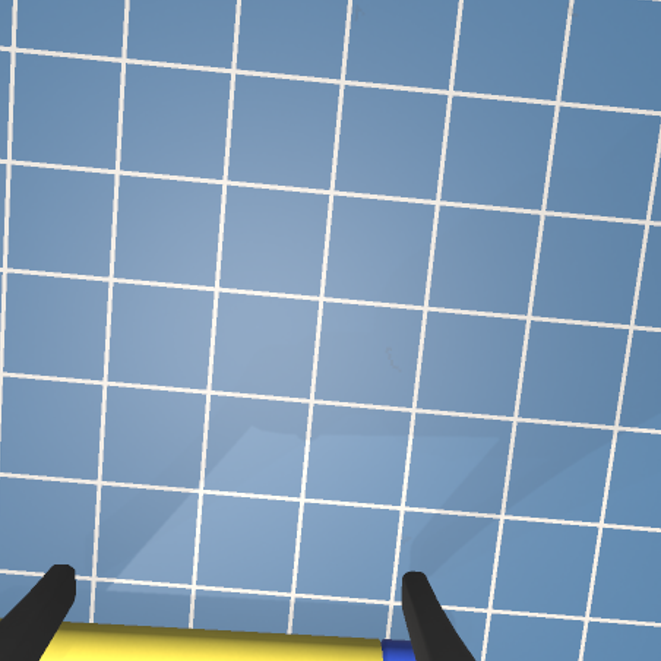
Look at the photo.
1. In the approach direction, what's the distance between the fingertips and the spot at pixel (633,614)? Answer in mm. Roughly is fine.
6
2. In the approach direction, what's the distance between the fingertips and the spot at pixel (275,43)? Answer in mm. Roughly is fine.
7
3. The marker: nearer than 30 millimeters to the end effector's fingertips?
Yes.
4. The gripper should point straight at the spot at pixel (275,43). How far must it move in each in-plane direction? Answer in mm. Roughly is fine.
7 to the right, 99 up
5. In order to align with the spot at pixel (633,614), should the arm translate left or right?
right
